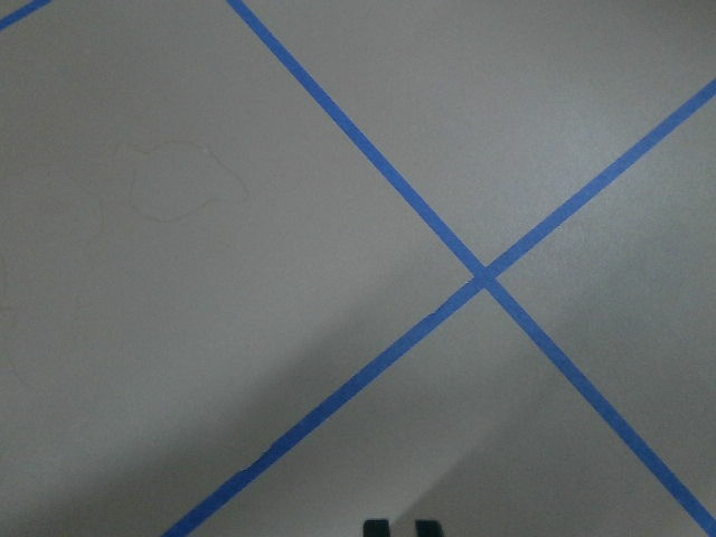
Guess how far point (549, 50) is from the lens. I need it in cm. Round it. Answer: Around 41 centimeters
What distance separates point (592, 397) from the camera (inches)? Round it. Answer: Around 13 inches
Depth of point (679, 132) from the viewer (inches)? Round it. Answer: Around 15 inches
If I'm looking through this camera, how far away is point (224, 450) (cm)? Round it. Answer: Around 33 centimeters
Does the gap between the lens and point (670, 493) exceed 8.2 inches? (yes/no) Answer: Yes
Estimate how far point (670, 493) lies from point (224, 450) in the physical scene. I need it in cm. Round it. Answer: Around 28 centimeters
